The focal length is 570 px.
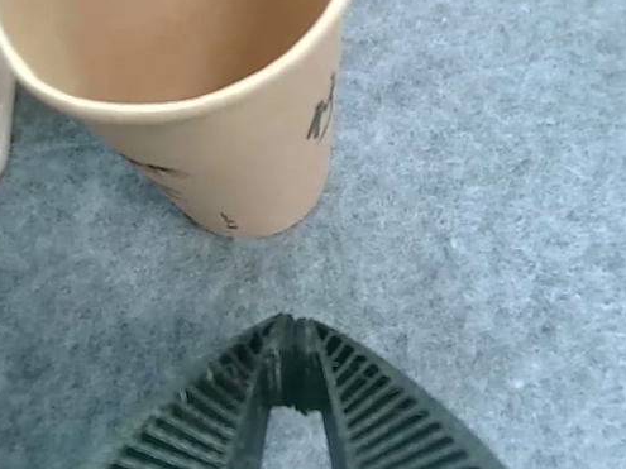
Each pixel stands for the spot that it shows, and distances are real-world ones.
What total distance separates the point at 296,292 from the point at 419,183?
0.174 feet

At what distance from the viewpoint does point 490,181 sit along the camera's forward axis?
0.594 feet

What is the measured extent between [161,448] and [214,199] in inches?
2.73

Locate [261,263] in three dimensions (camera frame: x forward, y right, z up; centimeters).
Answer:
(17.9, -1.6, -0.9)

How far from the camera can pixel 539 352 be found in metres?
0.161

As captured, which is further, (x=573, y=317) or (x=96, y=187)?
(x=96, y=187)

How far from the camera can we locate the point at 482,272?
17.1cm

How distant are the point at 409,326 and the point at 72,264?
108 millimetres

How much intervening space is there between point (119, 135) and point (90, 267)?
0.289 ft

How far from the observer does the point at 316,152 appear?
0.147 metres

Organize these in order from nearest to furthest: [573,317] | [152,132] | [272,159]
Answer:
1. [152,132]
2. [272,159]
3. [573,317]

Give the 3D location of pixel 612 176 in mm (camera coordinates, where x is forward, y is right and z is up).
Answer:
(177, 95, 18)

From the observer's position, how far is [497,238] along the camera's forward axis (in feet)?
0.571

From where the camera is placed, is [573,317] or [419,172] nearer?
[573,317]

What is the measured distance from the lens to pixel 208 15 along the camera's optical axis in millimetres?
160

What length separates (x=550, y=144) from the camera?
0.183m

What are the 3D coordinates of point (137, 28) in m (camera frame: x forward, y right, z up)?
(0.151, -0.046, 0.054)

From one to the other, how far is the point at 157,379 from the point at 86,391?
2.1cm

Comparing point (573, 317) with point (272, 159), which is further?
point (573, 317)

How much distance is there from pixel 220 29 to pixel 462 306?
107 millimetres

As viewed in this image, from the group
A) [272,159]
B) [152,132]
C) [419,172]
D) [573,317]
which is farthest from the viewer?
[419,172]

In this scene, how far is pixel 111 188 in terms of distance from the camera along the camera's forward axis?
0.640ft

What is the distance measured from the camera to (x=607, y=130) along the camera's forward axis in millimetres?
182
